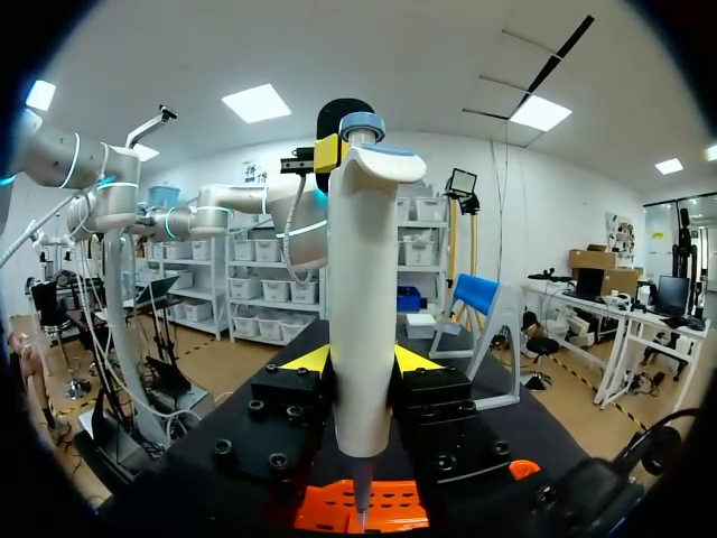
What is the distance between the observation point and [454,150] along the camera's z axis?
2593 millimetres

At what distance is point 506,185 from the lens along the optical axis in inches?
100.32

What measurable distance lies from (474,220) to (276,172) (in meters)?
2.475

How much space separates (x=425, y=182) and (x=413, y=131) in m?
0.709

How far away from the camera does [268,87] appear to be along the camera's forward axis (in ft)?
5.373

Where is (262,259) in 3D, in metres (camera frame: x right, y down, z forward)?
(-1.062, -0.036, 2.343)

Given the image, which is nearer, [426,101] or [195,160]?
[426,101]

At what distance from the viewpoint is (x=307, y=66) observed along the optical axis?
4.723 ft

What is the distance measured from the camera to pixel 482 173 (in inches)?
101.05

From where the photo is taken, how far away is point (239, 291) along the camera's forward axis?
2.341 metres

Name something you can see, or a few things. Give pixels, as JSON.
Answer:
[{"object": "pipette", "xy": [361, 269]}]

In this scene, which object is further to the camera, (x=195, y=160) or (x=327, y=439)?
(x=195, y=160)

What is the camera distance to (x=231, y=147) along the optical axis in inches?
110.93

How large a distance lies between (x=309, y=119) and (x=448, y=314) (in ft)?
8.722

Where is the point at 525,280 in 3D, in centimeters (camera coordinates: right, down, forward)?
(184.7, 20.4, 222.4)

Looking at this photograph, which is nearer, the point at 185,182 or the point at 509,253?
the point at 509,253

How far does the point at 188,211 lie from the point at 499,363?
116.0 cm

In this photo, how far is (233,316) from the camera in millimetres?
2365
